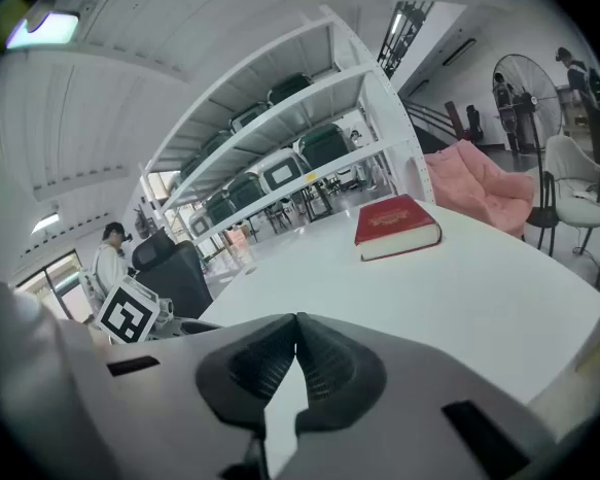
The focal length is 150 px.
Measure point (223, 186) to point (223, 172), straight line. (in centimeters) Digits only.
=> 36.4
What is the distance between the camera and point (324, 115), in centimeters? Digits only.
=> 109.7
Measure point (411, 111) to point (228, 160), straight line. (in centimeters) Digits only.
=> 568.2
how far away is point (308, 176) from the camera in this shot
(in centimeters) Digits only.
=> 84.8
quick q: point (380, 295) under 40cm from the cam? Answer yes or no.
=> yes
